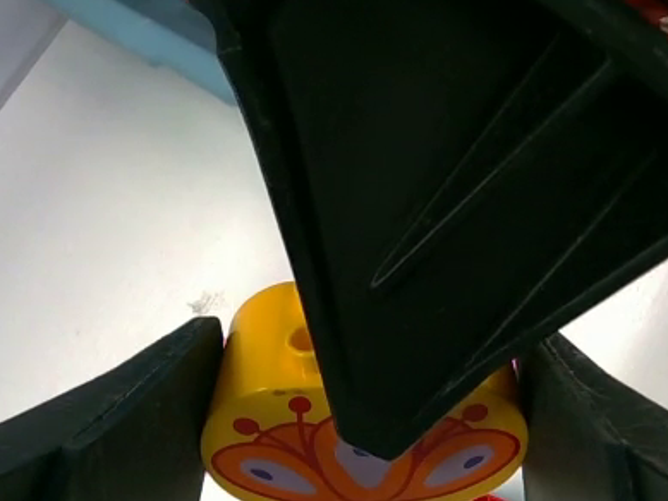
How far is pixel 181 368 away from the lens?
12.1 cm

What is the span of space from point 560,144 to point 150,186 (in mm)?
421

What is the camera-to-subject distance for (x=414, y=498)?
0.13 meters

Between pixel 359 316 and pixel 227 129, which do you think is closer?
pixel 359 316

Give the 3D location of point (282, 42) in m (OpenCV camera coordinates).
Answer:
(-0.006, -0.025, 0.080)

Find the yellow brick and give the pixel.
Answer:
(359, 462)

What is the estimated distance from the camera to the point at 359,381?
0.346ft

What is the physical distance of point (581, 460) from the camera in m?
0.09

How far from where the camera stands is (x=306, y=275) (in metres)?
0.09

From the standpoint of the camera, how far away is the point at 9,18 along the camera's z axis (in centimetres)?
54.2

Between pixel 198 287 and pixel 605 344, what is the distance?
0.24 m

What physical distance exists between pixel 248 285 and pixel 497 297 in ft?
1.09

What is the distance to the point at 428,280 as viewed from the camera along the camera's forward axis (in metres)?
0.10

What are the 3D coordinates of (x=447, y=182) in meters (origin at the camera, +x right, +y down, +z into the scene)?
(0.015, -0.009, 0.088)

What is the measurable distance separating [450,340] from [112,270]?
0.39 meters

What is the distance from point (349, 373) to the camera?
105 millimetres

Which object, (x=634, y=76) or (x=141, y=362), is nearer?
(x=634, y=76)

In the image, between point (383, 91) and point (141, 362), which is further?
point (141, 362)
